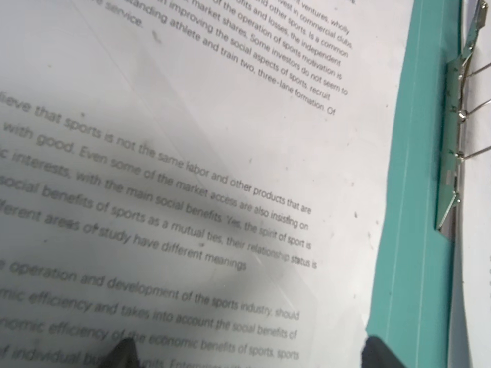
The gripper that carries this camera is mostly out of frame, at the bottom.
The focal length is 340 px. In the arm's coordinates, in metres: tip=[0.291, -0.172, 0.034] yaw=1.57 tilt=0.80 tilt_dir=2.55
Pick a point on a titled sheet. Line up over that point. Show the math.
Titled sheet: at (87, 62)
Spot straight below the gripper: (218, 341)
Gap right in the picture: about -0.044 m
Gap up in the picture: about 0.080 m
Picture right, in the arm's axes = (cos(yaw), sin(yaw)) = (cos(1.57), sin(1.57)) = (0.001, 1.000)
Picture up, in the arm's axes = (-sin(yaw), cos(yaw)) = (-1.000, 0.001)
Move = gap right * picture right + gap up * picture up = -0.044 * (0.001, 1.000) + 0.080 * (-1.000, 0.001) = (-0.080, -0.044) m
New position = tip + move = (0.291, -0.172) + (-0.080, -0.044) = (0.211, -0.216) m
Length of the move = sqrt((-0.080)^2 + (-0.044)^2) = 0.091 m
Lined up already (within 0.02 m)? 0.091 >= 0.02, so no
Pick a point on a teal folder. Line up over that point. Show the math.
Teal folder: at (415, 253)
Spot straight below the gripper: (218, 341)
Gap right in the picture: about 0.105 m
Gap up in the picture: about 0.022 m
Picture right, in the arm's axes = (cos(yaw), sin(yaw)) = (cos(1.57), sin(1.57)) = (0.001, 1.000)
Picture up, in the arm's axes = (-sin(yaw), cos(yaw)) = (-1.000, 0.001)
Move = gap right * picture right + gap up * picture up = 0.105 * (0.001, 1.000) + 0.022 * (-1.000, 0.001) = (-0.022, 0.105) m
New position = tip + move = (0.291, -0.172) + (-0.022, 0.105) = (0.269, -0.067) m
Length of the move = sqrt((-0.022)^2 + 0.105^2) = 0.107 m
Lined up already (within 0.02 m)? 0.107 >= 0.02, so no
